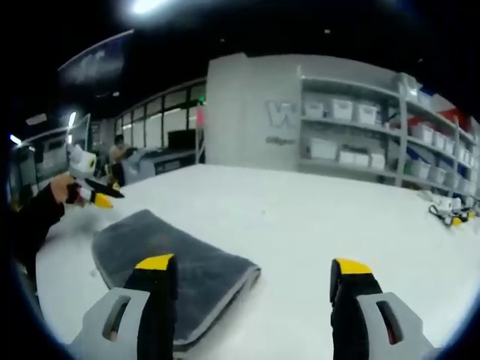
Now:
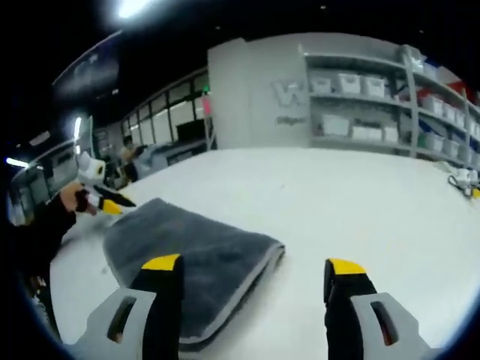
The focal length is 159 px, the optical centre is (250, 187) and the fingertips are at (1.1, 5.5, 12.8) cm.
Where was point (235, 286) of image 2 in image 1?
[217, 299]
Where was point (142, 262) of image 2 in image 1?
[134, 264]
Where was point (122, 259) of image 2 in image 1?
[113, 266]
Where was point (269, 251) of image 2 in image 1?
[247, 272]
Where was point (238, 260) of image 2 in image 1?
[220, 278]
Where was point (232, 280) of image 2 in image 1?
[214, 294]
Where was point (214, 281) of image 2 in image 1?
[198, 294]
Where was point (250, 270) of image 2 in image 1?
[230, 287]
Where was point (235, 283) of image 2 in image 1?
[217, 297]
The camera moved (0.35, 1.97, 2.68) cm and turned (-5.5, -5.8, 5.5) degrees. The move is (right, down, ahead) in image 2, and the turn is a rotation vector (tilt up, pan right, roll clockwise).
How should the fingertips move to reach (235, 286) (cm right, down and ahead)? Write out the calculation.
Same point in image 1: (217, 299)
Lens distortion: too large to triangulate
Depth ~ 13.3 cm
Right of the camera ~ -1.5 cm
Down from the camera ~ 9.7 cm
From the fingertips = (right, down, depth) - fingertips = (-1.5, 9.7, 13.3) - (1.1, 5.5, 12.8) = (-2.6, 4.2, 0.5) cm
Between the fingers? no
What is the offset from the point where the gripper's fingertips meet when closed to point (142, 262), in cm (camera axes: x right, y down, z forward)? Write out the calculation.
Same point in image 1: (134, 264)
Lens distortion: too large to triangulate
Depth ~ 15.2 cm
Right of the camera ~ -13.9 cm
Down from the camera ~ 9.7 cm
From the fingertips = (right, down, depth) - fingertips = (-13.9, 9.7, 15.2) - (1.1, 5.5, 12.8) = (-15.0, 4.2, 2.4) cm
Between the fingers? no
